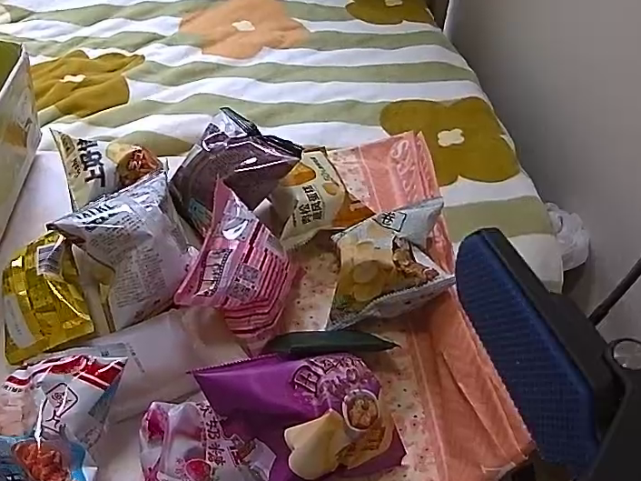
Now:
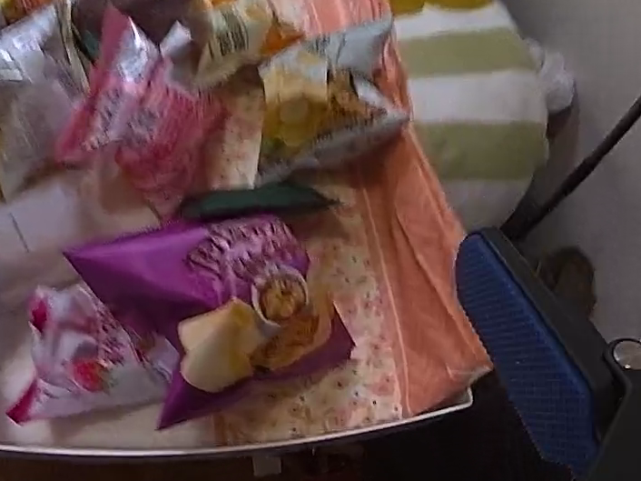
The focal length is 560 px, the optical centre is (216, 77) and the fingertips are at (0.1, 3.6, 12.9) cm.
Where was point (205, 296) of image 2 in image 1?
[304, 409]
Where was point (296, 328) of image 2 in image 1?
[369, 436]
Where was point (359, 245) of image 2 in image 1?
[408, 379]
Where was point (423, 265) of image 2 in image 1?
[464, 391]
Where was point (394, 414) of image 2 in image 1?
out of view
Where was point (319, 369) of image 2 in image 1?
[377, 472]
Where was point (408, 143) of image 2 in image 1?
[453, 299]
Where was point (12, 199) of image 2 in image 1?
[123, 330]
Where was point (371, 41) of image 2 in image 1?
[426, 218]
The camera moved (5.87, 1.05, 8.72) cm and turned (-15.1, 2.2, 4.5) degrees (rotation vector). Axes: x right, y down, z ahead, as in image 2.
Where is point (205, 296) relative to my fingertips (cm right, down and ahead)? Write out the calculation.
In image 1: (304, 409)
Lens distortion: too large to triangulate
Estimated depth ≈ 24.5 cm
Right of the camera ≈ -0.5 cm
Down from the camera ≈ 10.1 cm
From the fingertips = (right, down, depth) - fingertips = (-0.5, 10.1, 24.5) - (0.1, 3.6, 12.9) = (-0.6, 6.5, 11.6) cm
Between the fingers? no
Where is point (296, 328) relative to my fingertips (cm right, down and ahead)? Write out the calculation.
In image 1: (369, 436)
Lens distortion: too large to triangulate
Estimated depth ≈ 25.0 cm
Right of the camera ≈ 3.9 cm
Down from the camera ≈ 12.1 cm
From the fingertips = (right, down, depth) - fingertips = (3.9, 12.1, 25.0) - (0.1, 3.6, 12.9) = (3.8, 8.5, 12.1) cm
Between the fingers? no
